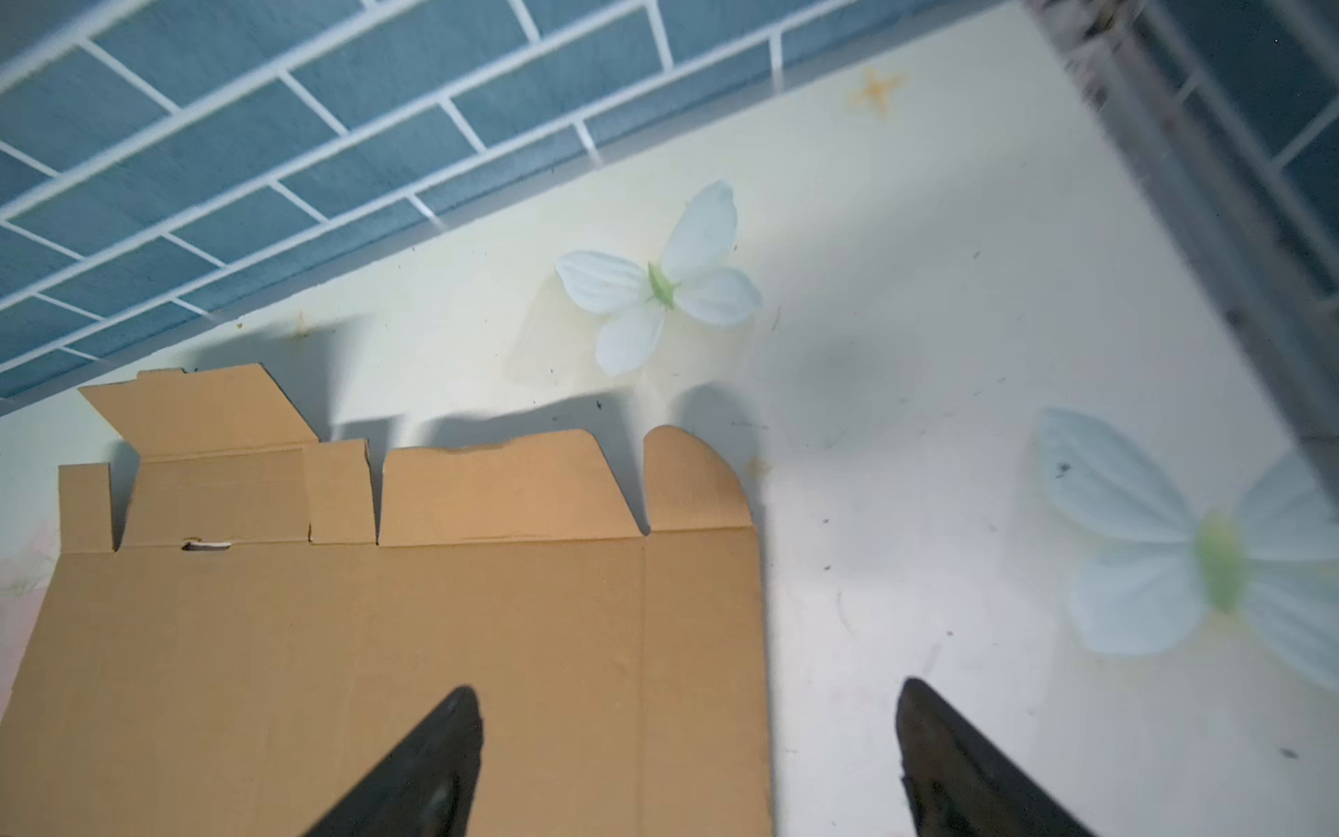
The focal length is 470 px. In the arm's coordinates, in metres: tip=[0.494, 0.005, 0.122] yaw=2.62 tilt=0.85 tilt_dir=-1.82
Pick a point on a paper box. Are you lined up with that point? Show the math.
Paper box: pixel (225, 678)
Where the gripper would land if it went straight down: (752, 661)
Error right in the image ≈ -0.289 m
Error up in the image ≈ -0.013 m
Image right, in the arm's axes = (cos(yaw), sin(yaw)) = (cos(2.62), sin(2.62)) = (-0.867, 0.498)
Image up, in the arm's axes = (-sin(yaw), cos(yaw)) = (-0.498, -0.867)
Move = error right × image right + error up × image up = -0.289 × (-0.867, 0.498) + (-0.013) × (-0.498, -0.867) = (0.257, -0.133) m
New position = tip + move = (0.494, 0.005) + (0.257, -0.133) = (0.751, -0.128) m
Length of the move = √(0.257² + (-0.133)²) = 0.289 m
Lined up (within 0.02 m)? 0.289 ≥ 0.02, so no
